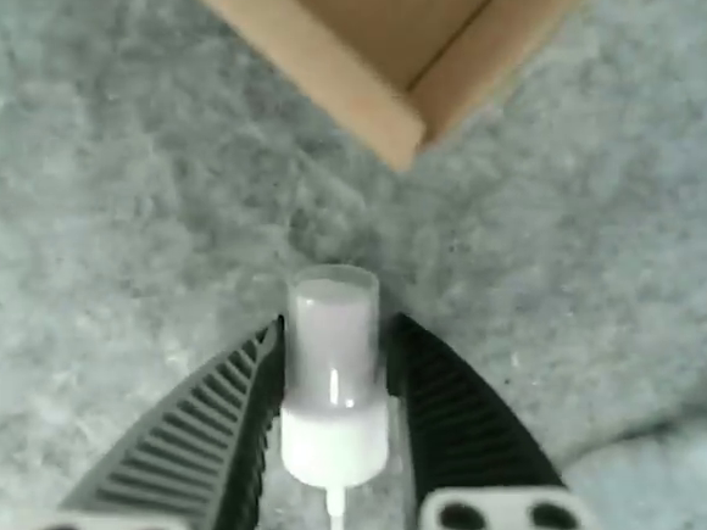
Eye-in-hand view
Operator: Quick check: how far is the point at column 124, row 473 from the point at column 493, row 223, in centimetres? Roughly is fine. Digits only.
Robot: 8
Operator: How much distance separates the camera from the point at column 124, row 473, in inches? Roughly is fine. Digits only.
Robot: 3
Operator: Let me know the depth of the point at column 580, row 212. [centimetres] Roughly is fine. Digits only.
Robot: 11
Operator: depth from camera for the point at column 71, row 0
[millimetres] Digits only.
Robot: 99
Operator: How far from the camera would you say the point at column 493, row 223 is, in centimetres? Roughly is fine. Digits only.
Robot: 11
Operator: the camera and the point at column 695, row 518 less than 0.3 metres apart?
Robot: yes
